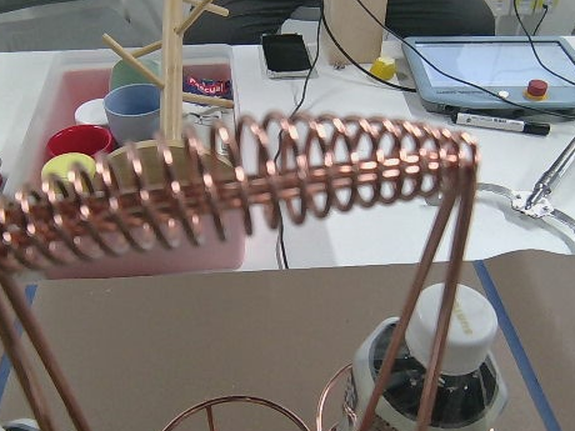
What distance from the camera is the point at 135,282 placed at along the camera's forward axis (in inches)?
20.28

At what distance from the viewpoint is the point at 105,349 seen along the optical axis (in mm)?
459

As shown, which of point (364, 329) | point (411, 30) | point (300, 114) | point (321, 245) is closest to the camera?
point (364, 329)

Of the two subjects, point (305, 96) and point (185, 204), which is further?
point (305, 96)

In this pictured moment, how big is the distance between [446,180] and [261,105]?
82.7 cm

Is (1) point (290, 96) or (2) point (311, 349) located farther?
(1) point (290, 96)

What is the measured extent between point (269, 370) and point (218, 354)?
4.3cm

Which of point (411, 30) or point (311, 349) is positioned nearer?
point (311, 349)

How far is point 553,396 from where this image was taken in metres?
0.43

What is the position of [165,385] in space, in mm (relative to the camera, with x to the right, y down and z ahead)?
(-92, 128, 435)

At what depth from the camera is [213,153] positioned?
134mm

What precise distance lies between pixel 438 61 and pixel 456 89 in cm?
9.2

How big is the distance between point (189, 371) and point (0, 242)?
35.1 cm

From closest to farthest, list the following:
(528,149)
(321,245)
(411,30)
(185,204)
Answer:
(185,204) < (321,245) < (528,149) < (411,30)

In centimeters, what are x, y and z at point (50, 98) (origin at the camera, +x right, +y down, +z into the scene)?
(-29.4, -14.6, 72.4)

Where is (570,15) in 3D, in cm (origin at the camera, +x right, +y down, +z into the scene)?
(115.6, -81.7, 240.2)

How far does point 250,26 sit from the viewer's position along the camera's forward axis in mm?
1196

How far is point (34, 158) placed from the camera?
64.0cm

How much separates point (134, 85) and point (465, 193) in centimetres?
63.1

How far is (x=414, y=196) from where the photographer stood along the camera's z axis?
0.469 ft

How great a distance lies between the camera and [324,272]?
1.722 feet

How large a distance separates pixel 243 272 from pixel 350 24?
0.63 m

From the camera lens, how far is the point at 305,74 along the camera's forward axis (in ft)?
3.33
